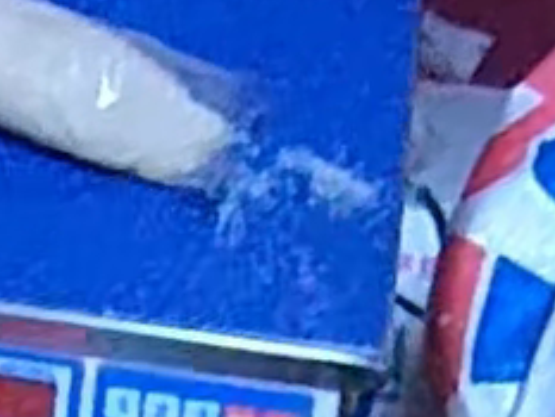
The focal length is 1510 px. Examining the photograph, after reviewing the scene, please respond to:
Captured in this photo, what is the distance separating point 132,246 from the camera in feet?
1.76

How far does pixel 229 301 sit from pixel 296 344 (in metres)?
0.03

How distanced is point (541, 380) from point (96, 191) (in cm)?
16.8

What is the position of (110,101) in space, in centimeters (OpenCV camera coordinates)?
(-5.7, -3.7, 51.8)

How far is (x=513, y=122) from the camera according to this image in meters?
0.58

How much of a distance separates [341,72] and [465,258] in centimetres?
8.3

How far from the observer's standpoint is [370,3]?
0.59 metres

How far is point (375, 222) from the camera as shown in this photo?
0.54 m

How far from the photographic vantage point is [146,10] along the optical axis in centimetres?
58.9

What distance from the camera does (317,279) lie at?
532 mm

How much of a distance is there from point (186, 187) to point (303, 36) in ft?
0.28

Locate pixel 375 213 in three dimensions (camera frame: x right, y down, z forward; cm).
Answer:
(3.4, 0.2, 54.1)

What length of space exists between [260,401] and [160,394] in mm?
35

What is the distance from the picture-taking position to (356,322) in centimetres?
52.7

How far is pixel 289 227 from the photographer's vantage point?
0.54 m

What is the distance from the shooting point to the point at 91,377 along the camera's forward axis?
537 millimetres

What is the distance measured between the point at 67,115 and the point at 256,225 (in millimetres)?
77

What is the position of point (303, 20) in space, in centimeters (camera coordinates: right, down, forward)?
(1.0, -7.3, 58.6)
